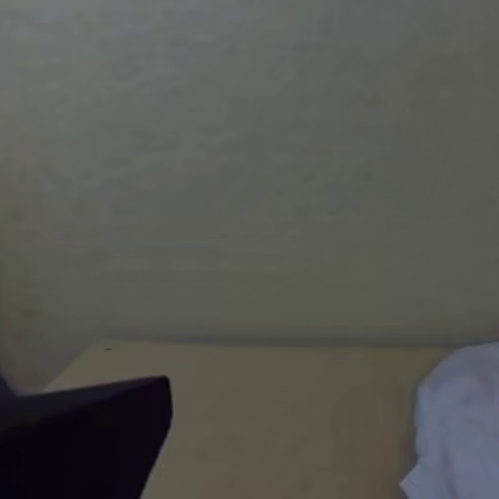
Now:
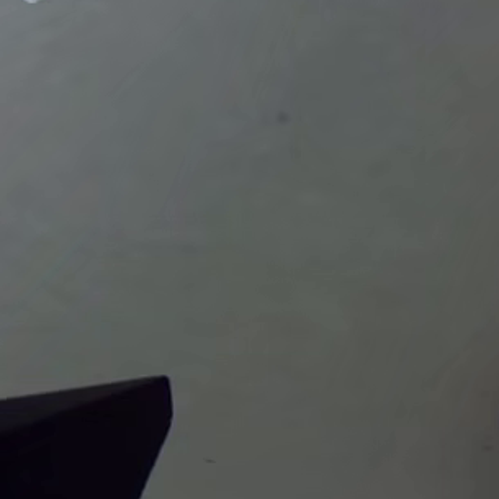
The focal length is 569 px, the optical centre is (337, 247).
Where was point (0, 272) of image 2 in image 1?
[161, 32]
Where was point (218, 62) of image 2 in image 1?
out of view
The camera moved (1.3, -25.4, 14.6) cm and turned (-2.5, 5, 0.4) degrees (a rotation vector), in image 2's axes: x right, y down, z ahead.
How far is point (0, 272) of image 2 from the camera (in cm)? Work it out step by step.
Match in image 1: (161, 32)
Lens distortion: too large to triangulate
Depth ≈ 34.5 cm
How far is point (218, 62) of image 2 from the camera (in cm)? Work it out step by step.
Match in image 1: out of view, so can't triangulate
Depth ≈ 32.6 cm
